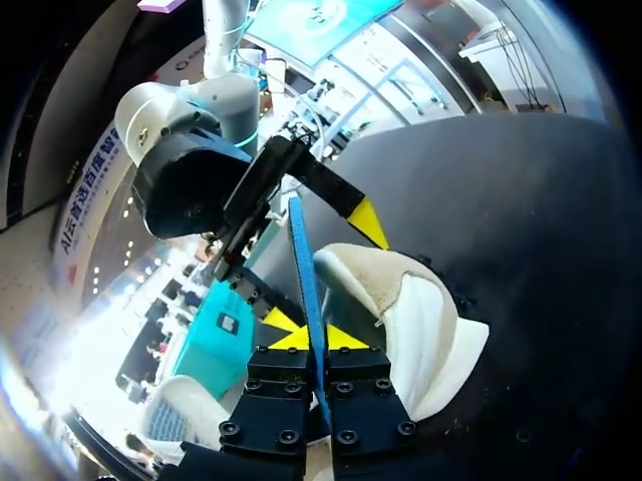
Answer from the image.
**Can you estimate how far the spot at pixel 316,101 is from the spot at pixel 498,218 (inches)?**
120.5 in

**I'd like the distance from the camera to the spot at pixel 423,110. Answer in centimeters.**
219.1 cm

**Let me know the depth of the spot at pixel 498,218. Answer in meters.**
0.145 m

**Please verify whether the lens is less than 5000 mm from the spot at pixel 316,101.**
yes

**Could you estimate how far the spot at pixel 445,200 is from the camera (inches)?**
8.7 in

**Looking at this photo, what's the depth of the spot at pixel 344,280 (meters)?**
0.106 m

